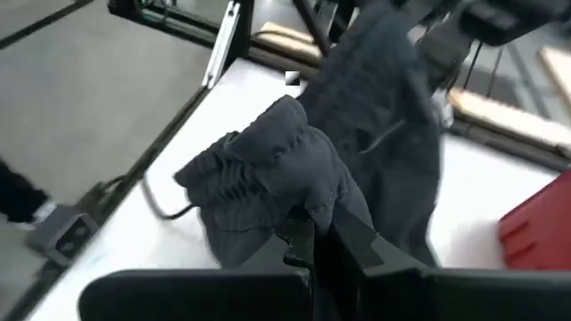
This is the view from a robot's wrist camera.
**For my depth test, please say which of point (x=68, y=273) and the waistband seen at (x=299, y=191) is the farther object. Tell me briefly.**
Farther: point (x=68, y=273)

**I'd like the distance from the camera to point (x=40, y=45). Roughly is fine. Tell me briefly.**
I'd estimate 1698 mm.

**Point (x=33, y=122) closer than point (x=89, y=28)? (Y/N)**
Y

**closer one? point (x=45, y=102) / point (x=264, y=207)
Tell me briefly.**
Closer: point (x=264, y=207)

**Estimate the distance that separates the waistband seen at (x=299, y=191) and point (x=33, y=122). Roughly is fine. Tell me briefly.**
They're about 1775 mm apart.

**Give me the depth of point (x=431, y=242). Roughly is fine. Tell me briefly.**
Looks like 410 mm.

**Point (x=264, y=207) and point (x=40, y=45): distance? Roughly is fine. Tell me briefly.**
Somewhere around 2279 mm.

